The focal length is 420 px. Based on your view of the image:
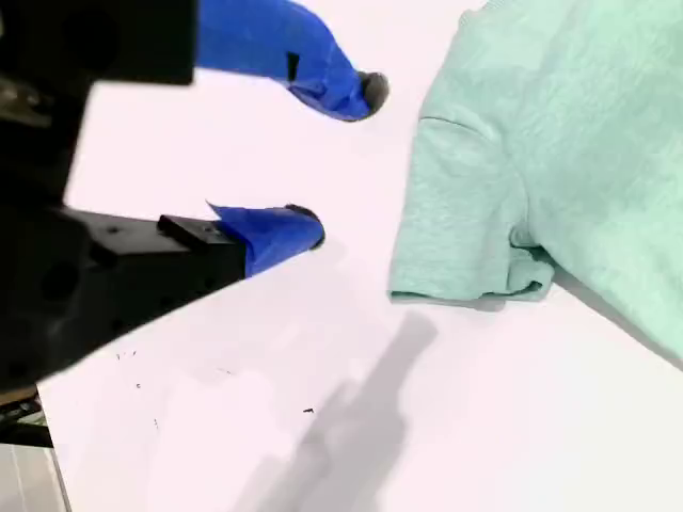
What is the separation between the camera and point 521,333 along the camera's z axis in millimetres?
142

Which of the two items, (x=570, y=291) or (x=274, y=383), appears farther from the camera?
(x=274, y=383)

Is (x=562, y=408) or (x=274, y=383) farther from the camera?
(x=274, y=383)

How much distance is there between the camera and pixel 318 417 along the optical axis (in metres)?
0.179

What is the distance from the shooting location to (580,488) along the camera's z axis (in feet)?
0.396

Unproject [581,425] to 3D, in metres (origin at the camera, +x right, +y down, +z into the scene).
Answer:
(0.071, 0.049, 0.125)

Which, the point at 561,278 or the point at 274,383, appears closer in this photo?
the point at 561,278

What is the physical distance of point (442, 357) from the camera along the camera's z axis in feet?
0.511

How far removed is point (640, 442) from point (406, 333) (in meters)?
0.080

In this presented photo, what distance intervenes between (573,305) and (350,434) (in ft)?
0.316

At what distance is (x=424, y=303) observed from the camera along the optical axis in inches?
6.52

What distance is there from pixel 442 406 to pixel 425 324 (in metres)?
0.031

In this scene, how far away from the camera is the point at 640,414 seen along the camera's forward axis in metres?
0.117

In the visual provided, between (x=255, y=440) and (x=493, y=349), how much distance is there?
118mm

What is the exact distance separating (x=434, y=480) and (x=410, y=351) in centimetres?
4.5

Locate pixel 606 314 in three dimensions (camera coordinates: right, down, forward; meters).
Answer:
(0.081, 0.016, 0.129)

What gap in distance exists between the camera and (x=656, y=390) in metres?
0.116

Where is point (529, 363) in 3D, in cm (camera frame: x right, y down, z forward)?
(6.1, 3.3, 13.8)

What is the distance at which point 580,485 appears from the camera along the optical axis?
0.121 m

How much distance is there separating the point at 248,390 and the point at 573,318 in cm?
14.8

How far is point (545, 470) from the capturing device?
0.416ft
